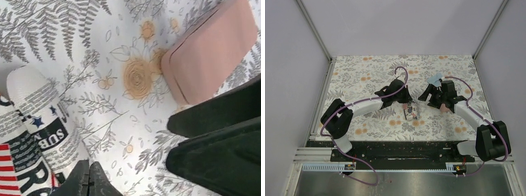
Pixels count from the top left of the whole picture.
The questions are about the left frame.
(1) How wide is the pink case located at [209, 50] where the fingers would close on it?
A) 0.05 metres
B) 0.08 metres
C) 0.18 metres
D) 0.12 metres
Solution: B
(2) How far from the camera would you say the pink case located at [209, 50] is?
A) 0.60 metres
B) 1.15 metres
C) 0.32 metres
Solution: C
